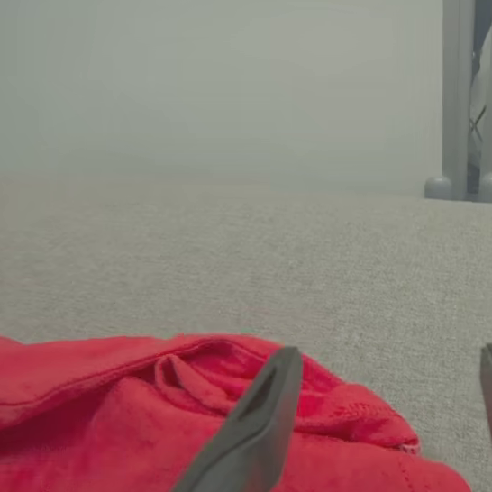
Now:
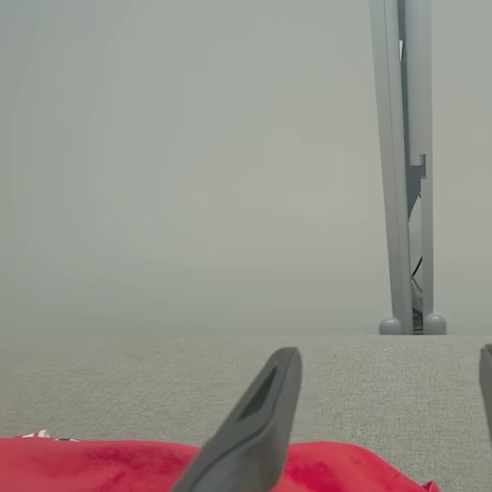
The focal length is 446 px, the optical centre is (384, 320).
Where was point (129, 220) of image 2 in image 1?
[127, 33]
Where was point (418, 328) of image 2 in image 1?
[473, 190]
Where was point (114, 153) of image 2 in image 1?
out of view
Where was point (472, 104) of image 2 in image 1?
out of view
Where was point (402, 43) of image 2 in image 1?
out of view
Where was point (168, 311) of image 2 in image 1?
[184, 152]
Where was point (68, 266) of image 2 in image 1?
[70, 93]
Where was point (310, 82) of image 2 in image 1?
out of view
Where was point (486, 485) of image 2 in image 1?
out of view
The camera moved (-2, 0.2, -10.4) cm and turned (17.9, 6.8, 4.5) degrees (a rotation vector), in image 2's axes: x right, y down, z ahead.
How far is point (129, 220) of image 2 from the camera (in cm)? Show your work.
In image 1: (127, 33)
Lens distortion: too large to triangulate
Depth ~ 73.2 cm
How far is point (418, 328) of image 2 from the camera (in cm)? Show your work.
In image 1: (473, 190)
Lens distortion: small
With the camera's turn undone = (473, 190) rotated by (-17.9, -6.8, -4.5) degrees = (412, 330)
Shift in x = 412 - 418 = -6 px, too small to triangulate
Depth ~ 80.1 cm
